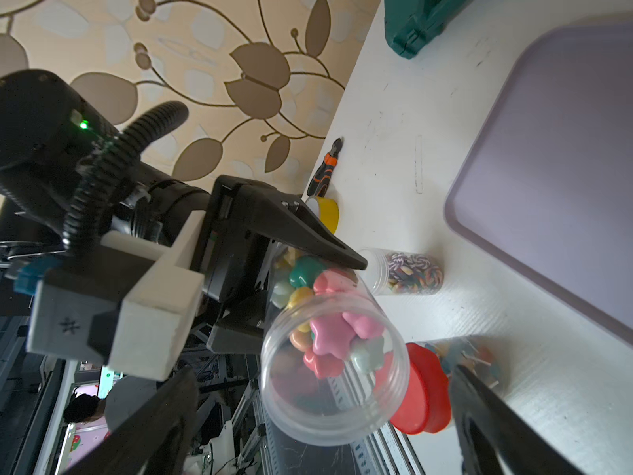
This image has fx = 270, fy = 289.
As far as I can tell, pixel (x=551, y=339) is 26 centimetres from the camera.
Pixel (x=499, y=92) lies at roughly 31 centimetres from the camera.
Pixel (x=348, y=50) has a depth from the camera of 63 centimetres.
